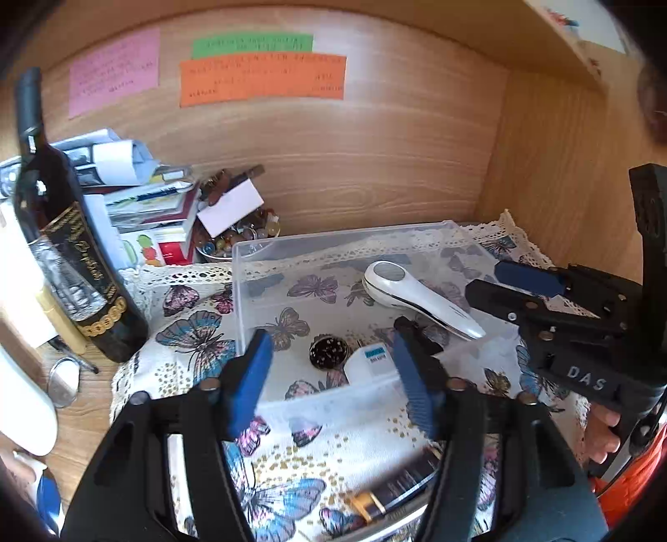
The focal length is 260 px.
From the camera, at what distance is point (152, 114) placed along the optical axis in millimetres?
209

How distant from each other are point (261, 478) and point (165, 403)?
0.121 m

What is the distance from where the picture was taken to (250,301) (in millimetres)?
263

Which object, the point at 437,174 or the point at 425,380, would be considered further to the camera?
the point at 437,174

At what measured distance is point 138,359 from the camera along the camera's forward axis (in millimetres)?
180

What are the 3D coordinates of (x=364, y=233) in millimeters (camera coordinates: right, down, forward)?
(31, -37, 262)

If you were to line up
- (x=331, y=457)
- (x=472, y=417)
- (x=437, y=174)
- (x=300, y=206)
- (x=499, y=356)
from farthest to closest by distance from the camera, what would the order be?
(x=437, y=174)
(x=300, y=206)
(x=499, y=356)
(x=331, y=457)
(x=472, y=417)

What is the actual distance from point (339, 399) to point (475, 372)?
16.1 cm

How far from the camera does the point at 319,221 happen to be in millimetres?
387

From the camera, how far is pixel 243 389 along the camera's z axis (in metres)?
0.074

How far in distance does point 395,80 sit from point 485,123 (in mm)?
204

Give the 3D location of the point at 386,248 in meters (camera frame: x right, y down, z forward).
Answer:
(0.073, -0.029, 0.349)

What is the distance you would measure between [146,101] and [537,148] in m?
0.574

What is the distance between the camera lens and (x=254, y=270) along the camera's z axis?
0.273m

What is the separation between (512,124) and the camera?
0.321 metres

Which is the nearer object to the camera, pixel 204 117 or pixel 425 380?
pixel 425 380

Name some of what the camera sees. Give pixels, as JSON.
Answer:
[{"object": "clear plastic rectangular bin", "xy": [292, 250]}]

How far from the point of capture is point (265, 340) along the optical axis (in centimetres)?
10.4
